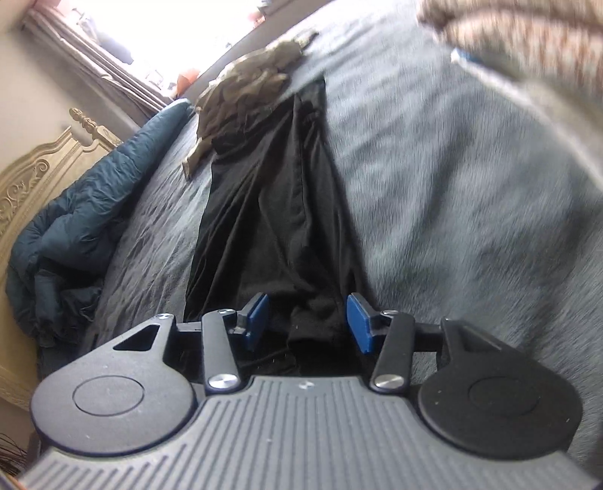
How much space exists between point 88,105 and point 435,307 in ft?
8.306

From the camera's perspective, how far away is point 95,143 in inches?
58.01

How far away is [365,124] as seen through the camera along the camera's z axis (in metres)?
0.279

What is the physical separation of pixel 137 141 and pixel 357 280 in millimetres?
1382

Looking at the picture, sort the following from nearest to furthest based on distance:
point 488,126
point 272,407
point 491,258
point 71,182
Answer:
point 272,407, point 491,258, point 488,126, point 71,182

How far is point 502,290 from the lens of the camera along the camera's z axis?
11.8 centimetres

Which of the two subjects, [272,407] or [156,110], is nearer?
[272,407]

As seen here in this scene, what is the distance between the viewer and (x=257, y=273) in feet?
0.845

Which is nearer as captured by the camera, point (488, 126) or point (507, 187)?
point (507, 187)

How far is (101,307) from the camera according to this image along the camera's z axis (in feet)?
2.207

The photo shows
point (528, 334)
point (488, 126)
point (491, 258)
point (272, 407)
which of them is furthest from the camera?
point (488, 126)

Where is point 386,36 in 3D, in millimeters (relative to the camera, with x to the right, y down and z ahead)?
(144, -351, 395)

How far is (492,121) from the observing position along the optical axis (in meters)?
0.171

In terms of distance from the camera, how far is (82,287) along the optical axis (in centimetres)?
76.7

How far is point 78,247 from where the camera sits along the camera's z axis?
0.752m

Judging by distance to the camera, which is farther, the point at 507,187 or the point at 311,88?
the point at 311,88

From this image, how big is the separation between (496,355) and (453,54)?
0.316 metres

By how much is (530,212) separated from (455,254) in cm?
5.5

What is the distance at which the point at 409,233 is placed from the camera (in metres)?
0.176

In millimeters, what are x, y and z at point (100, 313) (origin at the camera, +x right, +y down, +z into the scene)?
(-612, 239, 646)

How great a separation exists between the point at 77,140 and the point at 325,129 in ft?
6.429

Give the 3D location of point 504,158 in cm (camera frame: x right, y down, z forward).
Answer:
(13.5, -5.1, 15.1)

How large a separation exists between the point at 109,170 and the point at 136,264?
0.693 m
